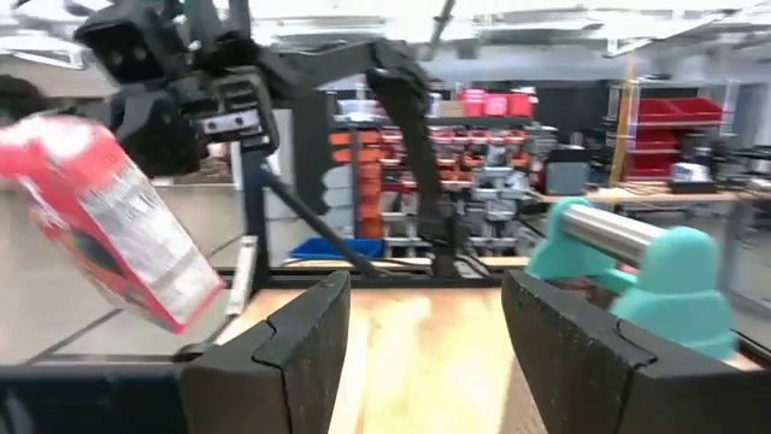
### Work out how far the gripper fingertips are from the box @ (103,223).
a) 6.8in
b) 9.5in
a

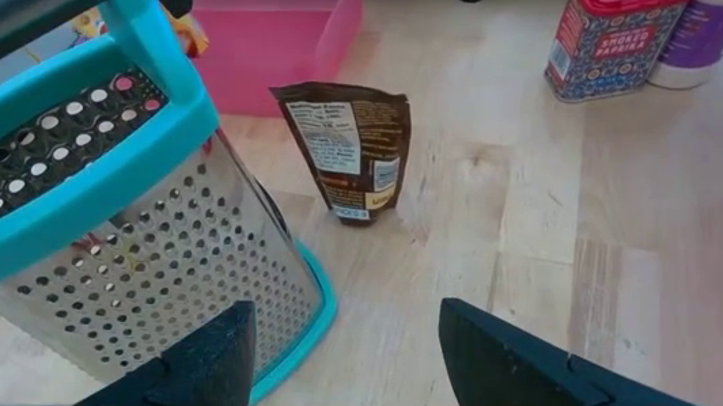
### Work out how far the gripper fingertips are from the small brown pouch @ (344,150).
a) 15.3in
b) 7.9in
b

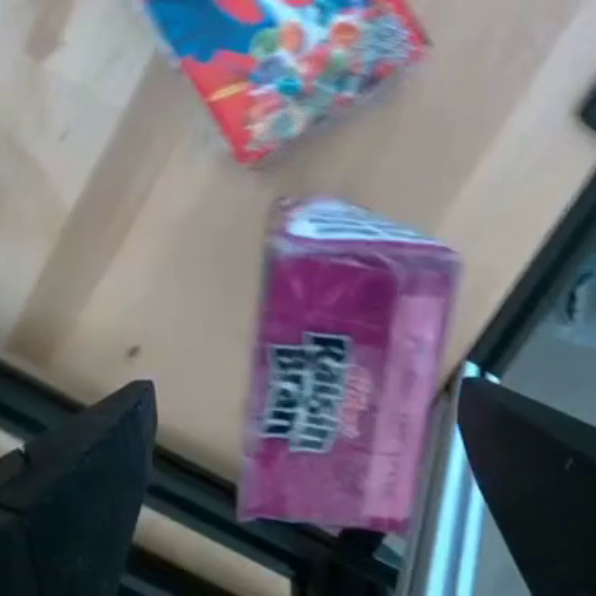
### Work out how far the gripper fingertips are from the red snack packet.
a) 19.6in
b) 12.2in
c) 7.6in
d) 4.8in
d

